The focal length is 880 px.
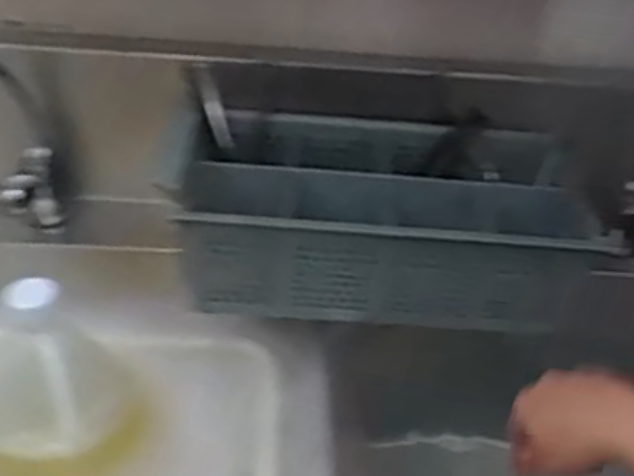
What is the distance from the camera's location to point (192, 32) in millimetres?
1145

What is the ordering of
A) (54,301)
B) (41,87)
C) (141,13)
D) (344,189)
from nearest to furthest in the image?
(54,301)
(344,189)
(41,87)
(141,13)

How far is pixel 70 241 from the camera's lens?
902 mm

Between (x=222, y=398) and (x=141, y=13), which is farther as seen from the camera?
(x=141, y=13)

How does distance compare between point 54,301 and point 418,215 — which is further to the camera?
point 418,215

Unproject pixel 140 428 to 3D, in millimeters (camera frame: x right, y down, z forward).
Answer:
(-153, 165, 760)

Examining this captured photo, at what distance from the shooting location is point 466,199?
32.11 inches

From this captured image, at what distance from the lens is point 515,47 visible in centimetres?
107.2

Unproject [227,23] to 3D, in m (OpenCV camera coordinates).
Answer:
(-0.117, -0.278, 1.141)

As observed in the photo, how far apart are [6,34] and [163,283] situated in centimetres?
29.3

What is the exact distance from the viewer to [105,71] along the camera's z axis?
34.27 inches

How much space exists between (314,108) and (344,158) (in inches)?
2.50

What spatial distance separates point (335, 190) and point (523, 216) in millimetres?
181

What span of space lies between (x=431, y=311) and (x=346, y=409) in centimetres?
13.8

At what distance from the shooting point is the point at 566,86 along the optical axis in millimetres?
883

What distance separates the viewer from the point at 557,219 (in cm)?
84.0

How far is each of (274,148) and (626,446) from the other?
0.498m

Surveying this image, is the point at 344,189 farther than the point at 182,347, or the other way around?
the point at 182,347

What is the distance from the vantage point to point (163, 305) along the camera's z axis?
91.1cm

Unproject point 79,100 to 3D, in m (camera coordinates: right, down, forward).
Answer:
(-0.246, -0.142, 0.912)

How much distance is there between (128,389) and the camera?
0.781m

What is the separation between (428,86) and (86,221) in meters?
0.380

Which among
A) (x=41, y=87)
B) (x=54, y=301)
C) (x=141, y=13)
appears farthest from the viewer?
(x=141, y=13)
